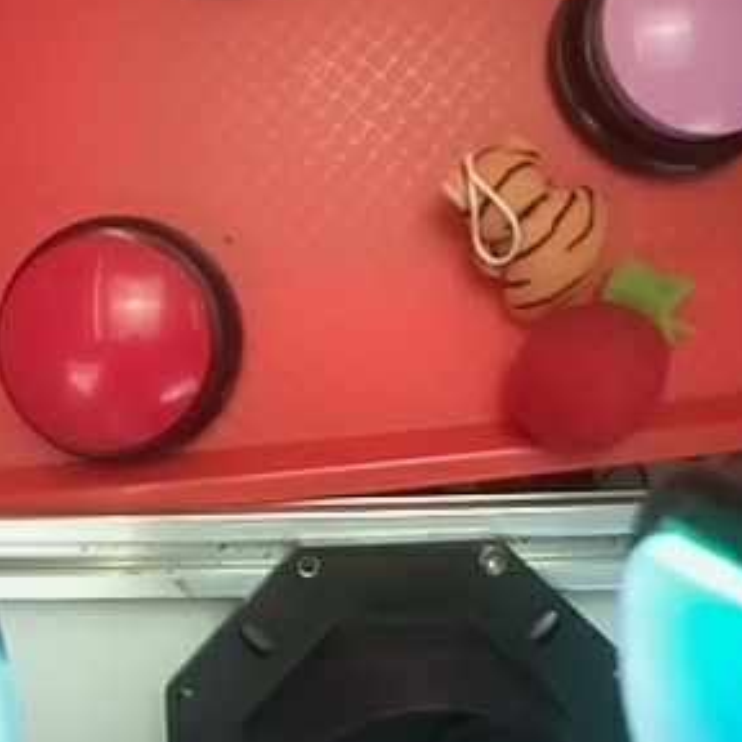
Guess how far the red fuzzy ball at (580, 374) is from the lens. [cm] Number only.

27.7

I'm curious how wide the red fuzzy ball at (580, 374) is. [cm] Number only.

4.7

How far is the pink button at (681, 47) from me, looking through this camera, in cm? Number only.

28.2

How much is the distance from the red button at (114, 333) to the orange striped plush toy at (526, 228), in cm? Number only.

13.8

